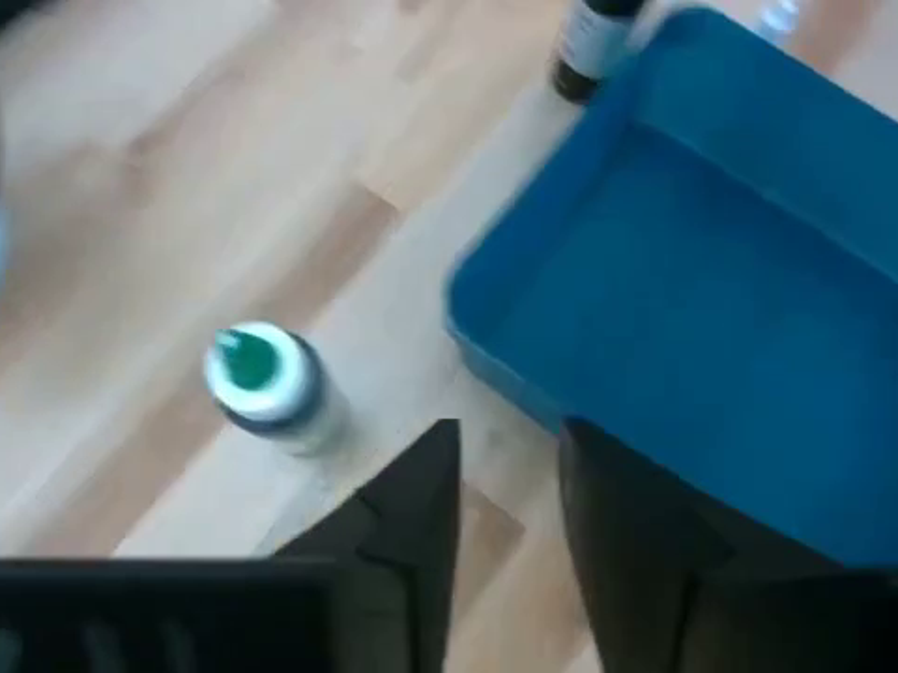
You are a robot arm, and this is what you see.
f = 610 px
**Question:** To center the gripper on the white cap at pixel (x=260, y=376), go left or right?
**Answer:** left

**Question:** Please find the distance between the small dark bottle at pixel (x=577, y=55) and the gripper's fingertips. Measure in inches. Number only.
**Answer:** 9.7

**Question:** After going 3 inches forward, am I still short of the white cap at pixel (x=260, y=376)? (Y/N)
**Answer:** N

